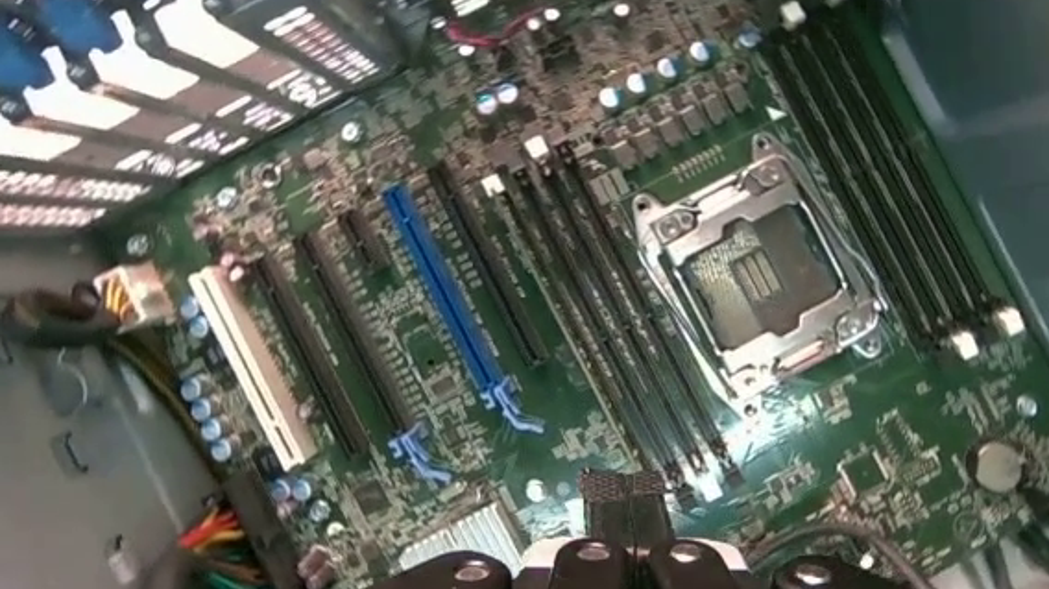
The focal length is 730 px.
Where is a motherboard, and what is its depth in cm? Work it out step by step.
Location: (658, 231)
Edges: (272, 490), (935, 151)
Size in the image = sqrt((935 - 272)^2 + (490 - 151)^2) = 745 px
Physical size ≈ 30.4 cm
Distance = focal length * physical size / size in the image = 730 * 30.4 / 745 = 29.8 cm
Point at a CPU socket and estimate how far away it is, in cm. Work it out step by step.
Location: (769, 290)
Edges: (712, 183), (811, 364)
Size in the image = sqrt((811 - 712)^2 + (364 - 183)^2) = 206 px
Physical size ≈ 8.4 cm
Distance = focal length * physical size / size in the image = 730 * 8.4 / 206 = 29.8 cm
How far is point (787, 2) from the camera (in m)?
0.300
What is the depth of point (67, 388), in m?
0.250
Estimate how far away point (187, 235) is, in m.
0.300
